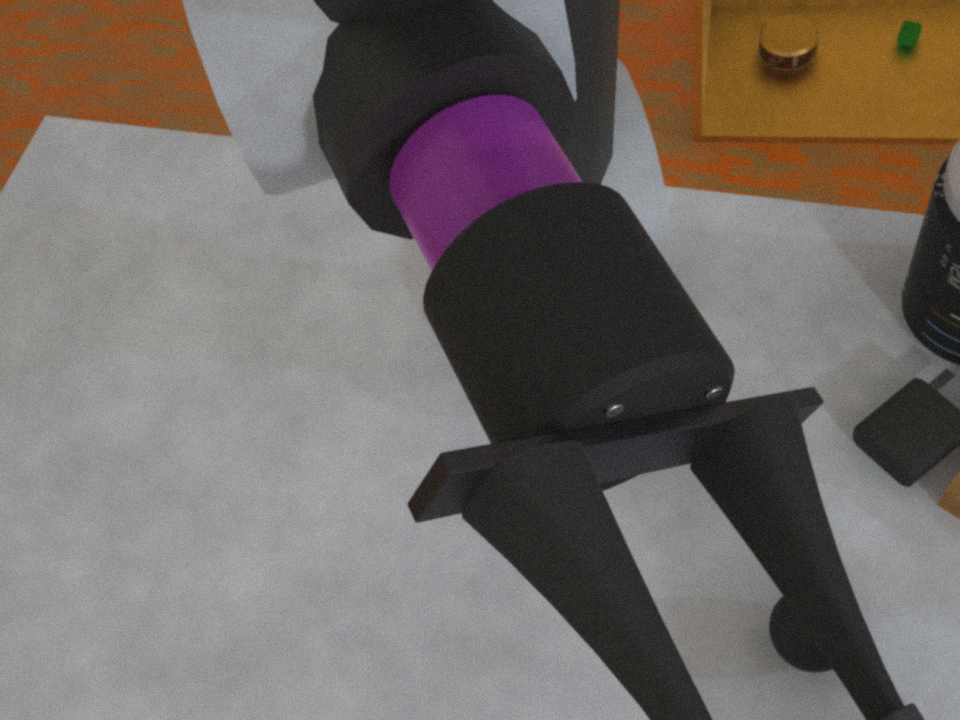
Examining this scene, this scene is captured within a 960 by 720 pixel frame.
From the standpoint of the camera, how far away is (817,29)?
63.88 inches

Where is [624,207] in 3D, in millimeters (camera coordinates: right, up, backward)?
(39, 41, -300)

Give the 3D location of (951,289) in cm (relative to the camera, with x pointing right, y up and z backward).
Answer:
(24.9, 3.7, -58.4)

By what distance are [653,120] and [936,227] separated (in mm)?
1116

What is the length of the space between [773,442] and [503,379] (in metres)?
0.074

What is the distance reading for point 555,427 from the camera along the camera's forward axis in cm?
26.6

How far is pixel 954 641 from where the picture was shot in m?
0.563

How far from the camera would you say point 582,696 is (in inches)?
22.83

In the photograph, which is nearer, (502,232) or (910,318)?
(502,232)

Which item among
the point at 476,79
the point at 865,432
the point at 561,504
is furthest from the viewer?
the point at 865,432

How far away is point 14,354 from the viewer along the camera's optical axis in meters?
0.755

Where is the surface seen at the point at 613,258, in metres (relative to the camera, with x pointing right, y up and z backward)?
(0.034, 0.026, -0.279)

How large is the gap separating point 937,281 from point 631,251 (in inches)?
14.57

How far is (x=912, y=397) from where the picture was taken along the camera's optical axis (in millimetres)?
609

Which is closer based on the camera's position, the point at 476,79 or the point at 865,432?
the point at 476,79

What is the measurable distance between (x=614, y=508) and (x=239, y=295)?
0.975ft

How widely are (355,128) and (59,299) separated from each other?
20.69 inches

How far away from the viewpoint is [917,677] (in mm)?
557

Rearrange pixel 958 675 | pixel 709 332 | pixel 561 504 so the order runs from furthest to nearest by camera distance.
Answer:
pixel 958 675, pixel 709 332, pixel 561 504

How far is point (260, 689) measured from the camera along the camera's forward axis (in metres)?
0.610

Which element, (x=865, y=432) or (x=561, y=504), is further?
(x=865, y=432)

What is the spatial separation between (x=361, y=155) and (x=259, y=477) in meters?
0.394

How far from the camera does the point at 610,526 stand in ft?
0.821
